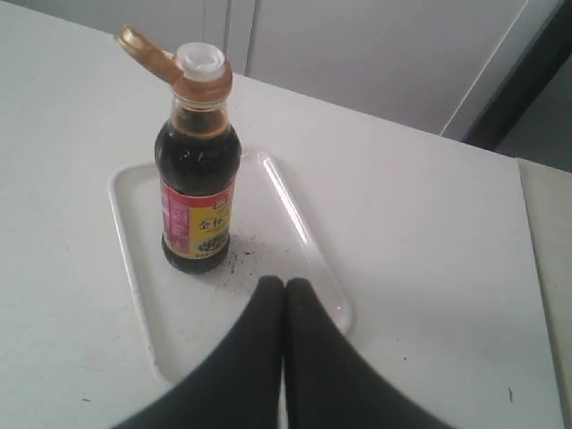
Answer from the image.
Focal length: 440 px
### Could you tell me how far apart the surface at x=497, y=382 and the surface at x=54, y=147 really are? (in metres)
Around 0.535 m, point to point.

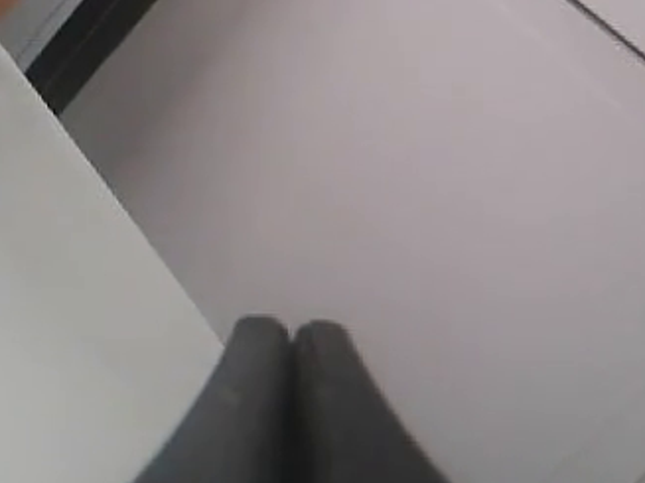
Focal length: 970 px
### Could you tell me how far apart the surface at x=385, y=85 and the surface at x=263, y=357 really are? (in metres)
Around 1.084 m, point to point.

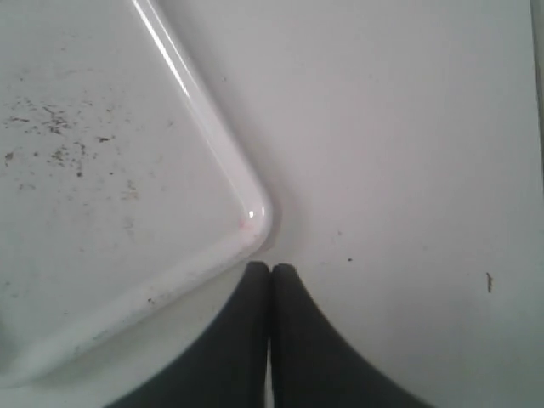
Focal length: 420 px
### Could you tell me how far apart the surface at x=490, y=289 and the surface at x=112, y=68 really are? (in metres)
Around 0.307 m, point to point.

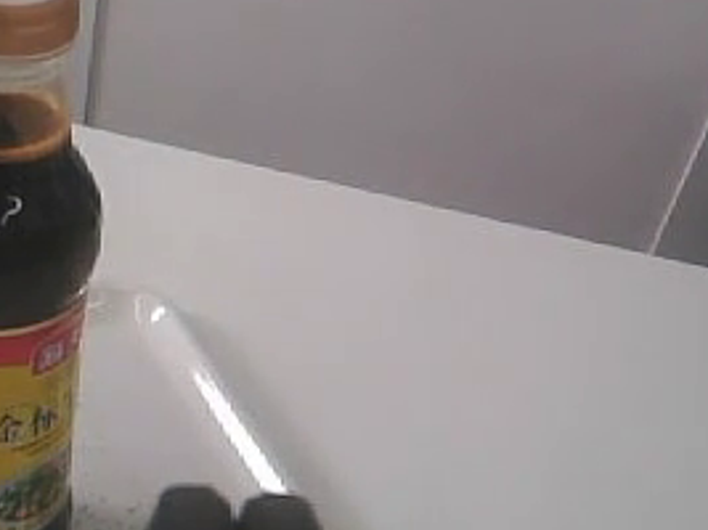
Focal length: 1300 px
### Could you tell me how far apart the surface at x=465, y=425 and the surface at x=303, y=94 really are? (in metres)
Around 0.657 m, point to point.

